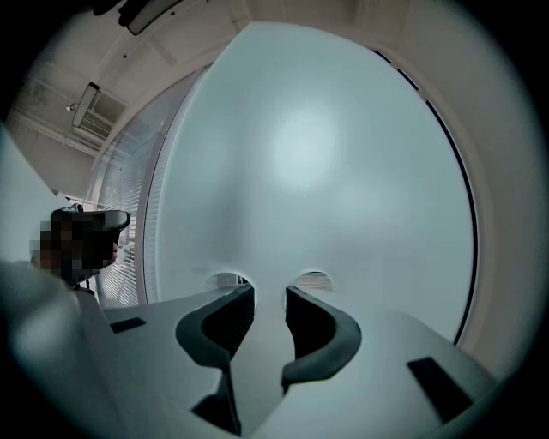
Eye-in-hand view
Prompt: Point (179, 146) — depth? Use a full sentence.
Response: The distance between the lens and point (179, 146) is 40.0cm.

Prompt: Roughly how far is point (171, 119) from point (179, 146) in the actual scene? Use a full sentence.
Response: A string stretched from point (171, 119) to point (179, 146) would measure 30.0cm.

Prompt: point (177, 140) further than 70cm from cam
True or false?
Response: False

Prompt: Quick one: depth of point (171, 119)? Use a full sentence.
Response: The camera is separated from point (171, 119) by 46.8cm.

